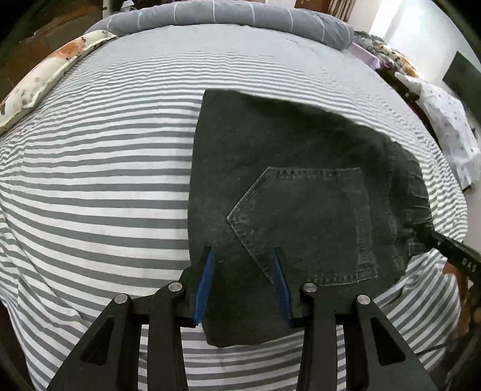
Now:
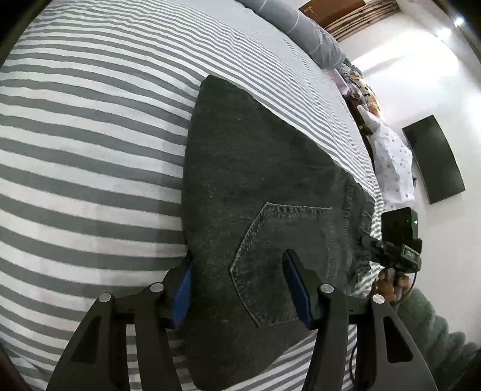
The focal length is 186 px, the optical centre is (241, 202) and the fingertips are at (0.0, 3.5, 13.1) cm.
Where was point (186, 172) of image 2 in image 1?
[192, 163]
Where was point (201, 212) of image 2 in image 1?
[197, 183]
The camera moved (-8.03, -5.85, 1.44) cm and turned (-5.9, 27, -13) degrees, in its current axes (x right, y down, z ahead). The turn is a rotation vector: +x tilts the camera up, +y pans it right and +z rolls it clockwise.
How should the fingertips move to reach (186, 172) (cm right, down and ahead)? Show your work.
In image 1: (192, 163)
Lens distortion: small
Without the rotation = (192, 163) rotated by (5.9, -27, 13) degrees = (89, 102)
Shift in x = 89 - 186 = -97 px
Pixels from centre = 89 - 241 = -152 px
Depth = (focal length * move right - pixels from centre * move ahead) / shift = (186 * (-8.03) - (-152) * 1.44) / (-97) = (-1493.58 - (-218.88)) / (-97) = -1274.7 / (-97) = 13.1 cm
Right of the camera ≈ -4.0 cm
Down from the camera ≈ -2.2 cm
From the fingertips = (right, down, depth) - fingertips = (-4.0, -2.2, 13.1) - (0.0, 3.5, 13.1) = (-4.0, -5.7, 0.0) cm
Would the fingertips close on that exact spot? no
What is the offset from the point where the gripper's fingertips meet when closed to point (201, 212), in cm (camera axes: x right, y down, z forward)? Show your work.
In image 1: (197, 183)
Lens distortion: small
Without the rotation = (197, 183) rotated by (5.9, -27, 13) degrees = (92, 131)
Shift in x = 92 - 201 = -109 px
Pixels from centre = 92 - 241 = -149 px
Depth = (focal length * move right - pixels from centre * move ahead) / shift = (186 * (-8.03) - (-149) * 1.44) / (-109) = (-1493.58 - (-214.56)) / (-109) = -1279.02 / (-109) = 11.7 cm
Right of the camera = (x - centre x) * depth / focal length = (201 - 241) * 11.7 / 186 = -2.5 cm
Down from the camera = (y - centre y) * depth / focal length = (212 - 202) * 11.7 / 186 = 0.6 cm
From the fingertips = (right, down, depth) - fingertips = (-2.5, 0.6, 11.7) - (0.0, 3.5, 13.1) = (-2.5, -2.9, -1.4) cm
Would the fingertips close on that exact spot? no
